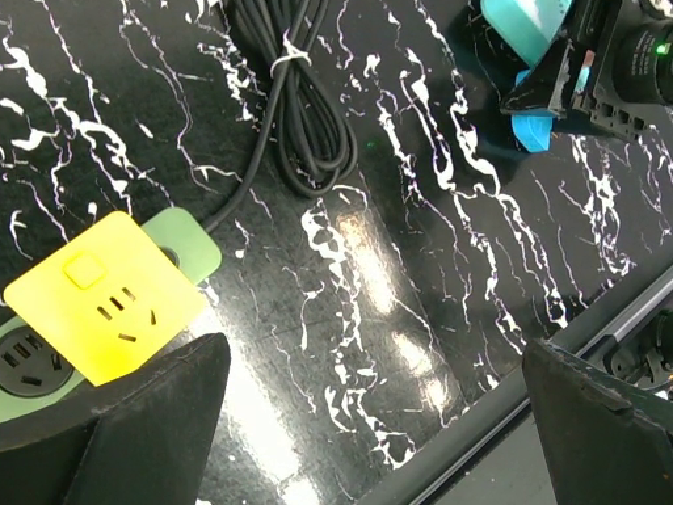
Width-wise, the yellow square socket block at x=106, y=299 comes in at 5.9 centimetres.
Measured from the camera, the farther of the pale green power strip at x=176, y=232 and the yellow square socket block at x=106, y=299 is the pale green power strip.
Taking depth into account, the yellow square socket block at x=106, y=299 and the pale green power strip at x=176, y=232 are 8.4 centimetres apart.
